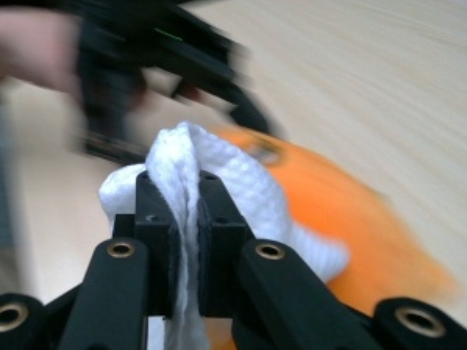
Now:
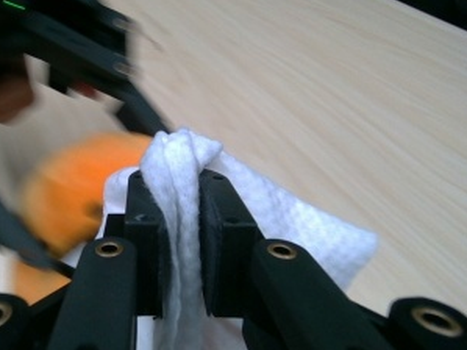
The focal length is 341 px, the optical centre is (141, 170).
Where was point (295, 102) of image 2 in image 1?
[389, 128]
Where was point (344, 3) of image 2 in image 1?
[442, 18]
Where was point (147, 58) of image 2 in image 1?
hidden
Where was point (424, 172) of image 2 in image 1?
out of view
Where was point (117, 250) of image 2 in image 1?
on the gripper
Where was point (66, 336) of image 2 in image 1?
on the gripper
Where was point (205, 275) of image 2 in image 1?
on the gripper
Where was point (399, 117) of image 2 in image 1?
out of view
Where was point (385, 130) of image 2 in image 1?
out of view
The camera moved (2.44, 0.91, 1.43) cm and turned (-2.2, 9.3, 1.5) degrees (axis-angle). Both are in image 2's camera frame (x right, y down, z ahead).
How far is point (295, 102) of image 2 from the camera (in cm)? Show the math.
Same point in image 1: (389, 128)
Lens distortion: small
With the camera's turn undone = (389, 128) rotated by (2.2, -9.3, -1.5) degrees = (313, 114)
Shift in x = 313 - 295 = 18 px
Pixels from centre = 313 - 141 = 172 px
Depth = (focal length · move right - pixels from centre · move ahead) / shift = (341 · 2.44 - 172 · 1.43) / 18 = (832.04 - 245.96) / 18 = 586.08 / 18 = 32.6 cm
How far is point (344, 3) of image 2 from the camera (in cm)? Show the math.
Same point in image 1: (442, 18)
Lens distortion: small
With the camera's turn undone = (442, 18) rotated by (2.2, -9.3, -1.5) degrees = (356, 14)
Shift in x = 356 - 344 = 12 px
Pixels from centre = 356 - 141 = 215 px
Depth = (focal length · move right - pixels from centre · move ahead) / shift = (341 · 2.44 - 215 · 1.43) / 12 = (832.04 - 307.45) / 12 = 524.59 / 12 = 43.7 cm
